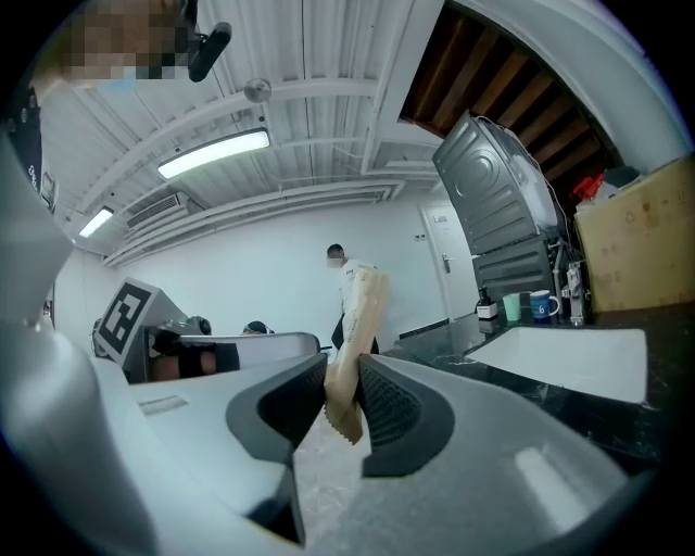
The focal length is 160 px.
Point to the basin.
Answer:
(565, 358)

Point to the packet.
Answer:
(358, 308)

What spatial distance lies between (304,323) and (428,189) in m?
3.07

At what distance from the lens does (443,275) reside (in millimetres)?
2398

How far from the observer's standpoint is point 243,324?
2041 mm

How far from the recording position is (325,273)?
2255 millimetres

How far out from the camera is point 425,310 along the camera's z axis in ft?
7.50

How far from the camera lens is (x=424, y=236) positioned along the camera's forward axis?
250.7 centimetres

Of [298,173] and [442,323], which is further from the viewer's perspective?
[442,323]

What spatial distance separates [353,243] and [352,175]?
3.355 feet

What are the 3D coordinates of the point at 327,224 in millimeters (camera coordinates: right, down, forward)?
(-292, -748, 2383)

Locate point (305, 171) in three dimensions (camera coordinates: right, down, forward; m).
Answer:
(-0.569, -1.424, 2.014)

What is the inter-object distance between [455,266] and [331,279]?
2.05m

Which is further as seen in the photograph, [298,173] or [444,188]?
[444,188]

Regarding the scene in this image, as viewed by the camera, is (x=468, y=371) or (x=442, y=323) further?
(x=442, y=323)

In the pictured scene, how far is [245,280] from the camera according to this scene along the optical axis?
214.2 cm

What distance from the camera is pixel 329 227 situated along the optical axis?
7.798ft

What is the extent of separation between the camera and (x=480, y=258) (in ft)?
2.86

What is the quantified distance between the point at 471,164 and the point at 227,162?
7.850ft
